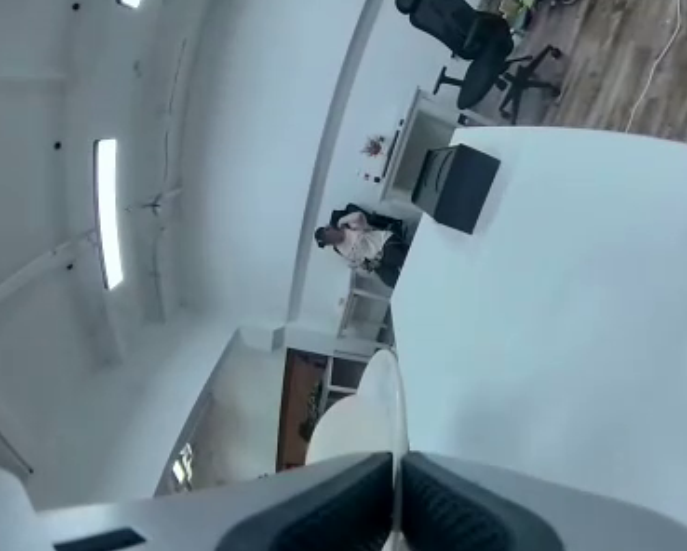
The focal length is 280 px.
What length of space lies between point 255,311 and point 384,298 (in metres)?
1.531

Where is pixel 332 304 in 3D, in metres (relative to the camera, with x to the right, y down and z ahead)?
(-0.131, 0.326, 3.226)

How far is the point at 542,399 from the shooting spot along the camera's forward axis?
0.209 meters

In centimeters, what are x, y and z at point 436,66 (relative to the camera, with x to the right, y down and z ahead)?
(76.8, -194.6, 223.6)

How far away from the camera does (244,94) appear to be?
8.101ft

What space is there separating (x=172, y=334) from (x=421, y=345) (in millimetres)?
3296

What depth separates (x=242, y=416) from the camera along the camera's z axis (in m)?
3.722

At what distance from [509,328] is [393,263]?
84.45 inches

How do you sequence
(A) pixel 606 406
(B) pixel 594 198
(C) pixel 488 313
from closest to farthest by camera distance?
(A) pixel 606 406, (B) pixel 594 198, (C) pixel 488 313

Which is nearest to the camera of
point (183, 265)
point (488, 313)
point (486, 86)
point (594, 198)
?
point (594, 198)

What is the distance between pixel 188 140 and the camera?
2.669 metres

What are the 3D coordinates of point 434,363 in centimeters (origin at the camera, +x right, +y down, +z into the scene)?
(16.0, 15.6, 46.5)

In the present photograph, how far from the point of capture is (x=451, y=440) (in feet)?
1.109

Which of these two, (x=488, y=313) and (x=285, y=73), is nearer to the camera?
(x=488, y=313)

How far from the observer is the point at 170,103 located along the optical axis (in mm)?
2259

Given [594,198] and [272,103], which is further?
[272,103]

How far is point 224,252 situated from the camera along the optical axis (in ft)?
10.109

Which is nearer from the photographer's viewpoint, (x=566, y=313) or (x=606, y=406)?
(x=606, y=406)

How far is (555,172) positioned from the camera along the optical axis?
0.267 metres

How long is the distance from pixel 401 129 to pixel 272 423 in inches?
153.77

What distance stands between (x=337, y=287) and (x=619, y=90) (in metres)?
2.828

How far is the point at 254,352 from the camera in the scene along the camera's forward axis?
3458mm

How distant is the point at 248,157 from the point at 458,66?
81.40 inches
